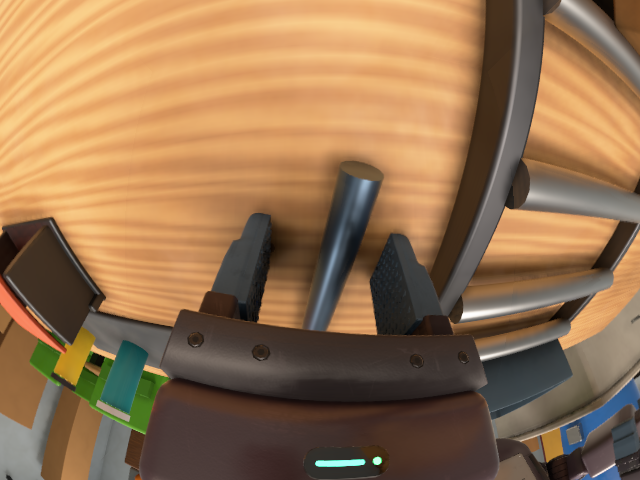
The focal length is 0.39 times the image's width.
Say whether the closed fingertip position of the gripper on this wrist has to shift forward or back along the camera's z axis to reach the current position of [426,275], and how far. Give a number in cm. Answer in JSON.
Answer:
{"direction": "back", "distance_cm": 3.1}

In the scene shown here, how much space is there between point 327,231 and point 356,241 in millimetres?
13

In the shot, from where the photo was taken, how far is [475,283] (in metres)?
0.149

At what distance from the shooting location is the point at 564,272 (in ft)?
0.478

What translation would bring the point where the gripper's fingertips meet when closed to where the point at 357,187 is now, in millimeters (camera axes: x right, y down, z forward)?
(10, -25, -44)

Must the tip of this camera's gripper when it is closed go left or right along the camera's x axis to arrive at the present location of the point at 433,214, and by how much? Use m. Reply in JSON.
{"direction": "right", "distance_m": 0.053}

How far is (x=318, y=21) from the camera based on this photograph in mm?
63

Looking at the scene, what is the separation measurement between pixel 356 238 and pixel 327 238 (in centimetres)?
1.3

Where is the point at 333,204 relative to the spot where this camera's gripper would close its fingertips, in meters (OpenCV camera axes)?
(0.002, -0.020, -0.033)

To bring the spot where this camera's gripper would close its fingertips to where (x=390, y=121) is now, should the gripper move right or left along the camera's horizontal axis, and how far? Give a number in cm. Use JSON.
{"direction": "right", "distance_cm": 2.5}

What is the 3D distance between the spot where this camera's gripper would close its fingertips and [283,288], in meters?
0.041

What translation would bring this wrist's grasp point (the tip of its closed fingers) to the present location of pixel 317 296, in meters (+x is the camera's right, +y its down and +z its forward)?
(-0.004, 0.024, -0.001)

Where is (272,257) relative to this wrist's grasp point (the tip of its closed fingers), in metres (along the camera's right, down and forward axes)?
(-0.029, 0.004, 0.004)

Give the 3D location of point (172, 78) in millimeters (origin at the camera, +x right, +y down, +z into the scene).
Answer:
(-60, -66, 73)

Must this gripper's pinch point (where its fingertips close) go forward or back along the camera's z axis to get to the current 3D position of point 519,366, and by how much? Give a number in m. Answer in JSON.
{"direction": "forward", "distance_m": 0.041}

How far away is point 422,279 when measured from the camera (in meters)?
0.097

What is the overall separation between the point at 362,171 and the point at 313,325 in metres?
0.100

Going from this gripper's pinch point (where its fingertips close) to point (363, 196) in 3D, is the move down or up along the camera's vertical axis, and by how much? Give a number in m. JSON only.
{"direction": "up", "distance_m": 0.022}

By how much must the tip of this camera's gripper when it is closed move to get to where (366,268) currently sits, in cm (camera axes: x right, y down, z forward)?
(2.3, 1.0, 0.8)

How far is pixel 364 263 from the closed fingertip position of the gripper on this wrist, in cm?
2.3
